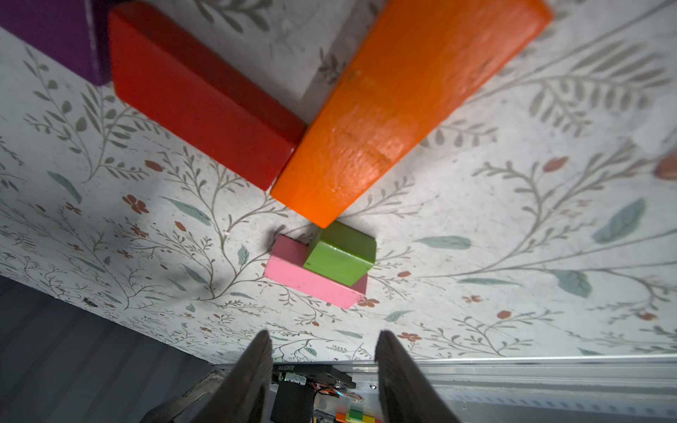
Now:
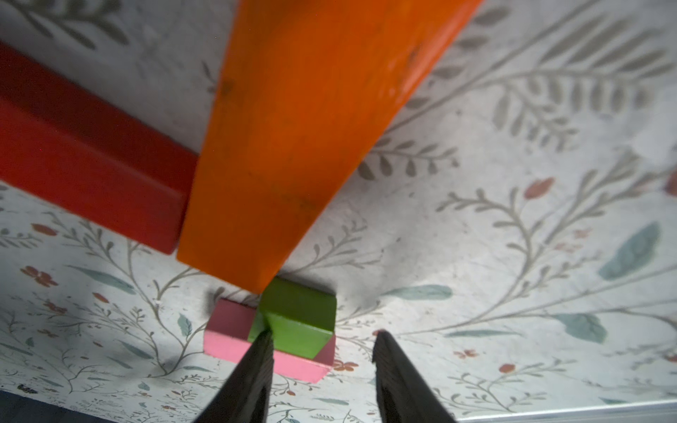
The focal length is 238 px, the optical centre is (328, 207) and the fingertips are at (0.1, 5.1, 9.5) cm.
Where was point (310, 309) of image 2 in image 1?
[357, 246]
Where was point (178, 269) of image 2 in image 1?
[252, 207]
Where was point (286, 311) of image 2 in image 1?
[340, 244]
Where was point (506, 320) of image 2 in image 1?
[510, 272]
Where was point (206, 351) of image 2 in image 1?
[265, 274]
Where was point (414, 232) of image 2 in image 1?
[451, 191]
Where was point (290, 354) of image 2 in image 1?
[333, 280]
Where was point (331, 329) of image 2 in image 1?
[372, 262]
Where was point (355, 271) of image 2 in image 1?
[396, 220]
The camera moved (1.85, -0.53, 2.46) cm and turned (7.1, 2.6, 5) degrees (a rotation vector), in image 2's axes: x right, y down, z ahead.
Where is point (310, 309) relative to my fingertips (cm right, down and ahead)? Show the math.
In image 1: (357, 246)
Lens distortion: small
Without the rotation = (357, 246) rotated by (-7.1, -2.6, -5) degrees = (351, 274)
Shift in x = 351 − 310 = 41 px
Pixels from centre = 351 − 328 = 23 px
Depth = (focal length × move right − pixels from centre × move ahead) ÷ shift = (238 × 1.85 − 23 × 2.46) ÷ 41 = (440.3 − 56.58) ÷ 41 = 383.72 ÷ 41 = 9.4 cm
Right of the camera ≈ -0.7 cm
Down from the camera ≈ 3.7 cm
From the fingertips = (right, down, depth) − fingertips = (-0.7, 3.7, 9.4) − (0.1, 5.1, 9.5) = (-0.8, -1.4, -0.1) cm
Is that point where the fingertips would close? maybe
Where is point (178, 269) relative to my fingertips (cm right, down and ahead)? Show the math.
In image 1: (252, 207)
Lens distortion: small
Without the rotation = (252, 207) rotated by (-7.1, -2.6, -5) degrees = (241, 244)
Shift in x = 241 − 178 = 63 px
Pixels from centre = 241 − 328 = -87 px
Depth = (focal length × move right − pixels from centre × move ahead) ÷ shift = (238 × 1.85 − (-87) × 2.46) ÷ 63 = (440.3 − (-214.02)) ÷ 63 = 654.32 ÷ 63 = 10.4 cm
Right of the camera = (x − centre x) × depth ÷ focal length = (178 − 328) × 10.4 ÷ 238 = -6.6 cm
Down from the camera = (y − centre y) × depth ÷ focal length = (269 − 207) × 10.4 ÷ 238 = 2.7 cm
From the fingertips = (right, down, depth) − fingertips = (-6.6, 2.7, 10.4) − (0.1, 5.1, 9.5) = (-6.7, -2.4, 0.9) cm
Is that point where the fingertips would close? no
